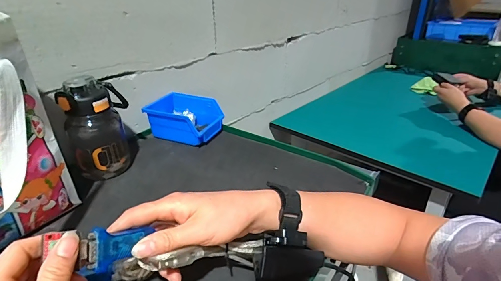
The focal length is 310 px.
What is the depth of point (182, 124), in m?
0.628
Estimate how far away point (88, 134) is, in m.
0.493
